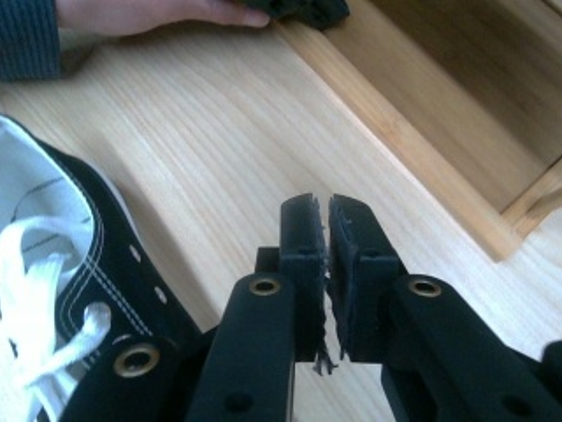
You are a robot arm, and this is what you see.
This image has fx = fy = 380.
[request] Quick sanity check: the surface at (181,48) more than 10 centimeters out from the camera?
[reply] Yes.
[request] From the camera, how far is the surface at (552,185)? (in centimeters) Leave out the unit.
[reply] 25.4
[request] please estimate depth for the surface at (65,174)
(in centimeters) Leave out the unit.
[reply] 16.5
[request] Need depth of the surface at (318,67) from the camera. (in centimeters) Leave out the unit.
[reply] 27.6
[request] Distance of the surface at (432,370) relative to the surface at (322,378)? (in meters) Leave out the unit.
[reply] 0.168
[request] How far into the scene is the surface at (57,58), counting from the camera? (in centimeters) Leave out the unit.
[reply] 21.7
